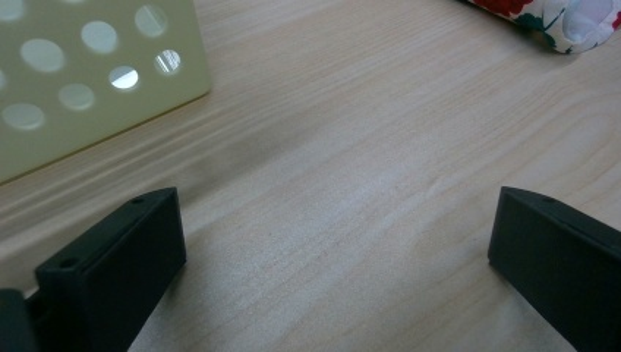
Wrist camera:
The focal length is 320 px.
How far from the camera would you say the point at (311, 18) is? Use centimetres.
Its depth is about 16.3 centimeters.
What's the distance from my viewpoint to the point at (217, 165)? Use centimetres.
The point at (217, 165) sits about 11.3 centimeters away.
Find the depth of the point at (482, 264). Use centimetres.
9.5 centimeters or so.
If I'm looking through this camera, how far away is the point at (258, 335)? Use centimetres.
The depth is 8.4 centimeters.
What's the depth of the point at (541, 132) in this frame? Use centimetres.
It's about 12.3 centimeters away.
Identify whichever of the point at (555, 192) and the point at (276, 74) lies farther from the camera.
That's the point at (276, 74).
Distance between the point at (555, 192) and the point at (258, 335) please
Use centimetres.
Somewhere around 10.8 centimeters.
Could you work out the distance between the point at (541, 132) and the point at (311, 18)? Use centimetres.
Looks like 11.7 centimeters.
